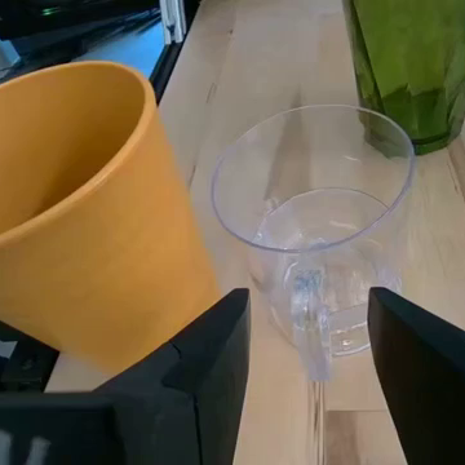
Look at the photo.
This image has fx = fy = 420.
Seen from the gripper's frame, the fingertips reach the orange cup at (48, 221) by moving 2.5 inches to the left, 1.0 inches up and 0.2 inches back.
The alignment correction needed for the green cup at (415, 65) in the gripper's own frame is 2.5 inches to the right and 2.4 inches up.
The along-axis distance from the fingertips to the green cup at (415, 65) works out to 5.4 inches.
